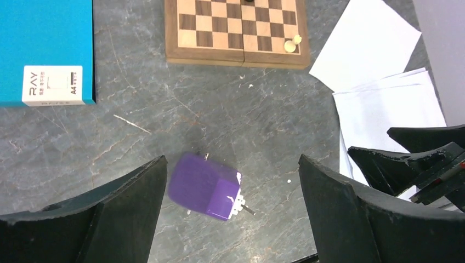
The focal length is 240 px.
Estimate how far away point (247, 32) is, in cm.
45.8
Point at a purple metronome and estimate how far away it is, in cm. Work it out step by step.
Location: (204, 187)
Opposite edges: (206, 214), (223, 164)
Size in pixels = √((223 - 206)² + (214 - 164)²) = 53 px
Actual size ≈ 8.9 cm
Depth = focal length · actual size / size in pixels = 240 · 8.9 / 53 = 40.3 cm
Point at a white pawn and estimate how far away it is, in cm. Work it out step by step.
Location: (291, 44)
Opposite edges: (286, 51), (298, 35)
Size in pixels = √((298 - 286)² + (51 - 35)²) = 20 px
Actual size ≈ 3.8 cm
Depth = focal length · actual size / size in pixels = 240 · 3.8 / 20 = 45.6 cm
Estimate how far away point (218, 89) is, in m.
0.456
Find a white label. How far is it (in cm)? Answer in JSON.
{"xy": [52, 82], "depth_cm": 36.9}
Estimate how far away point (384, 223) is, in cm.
6.5
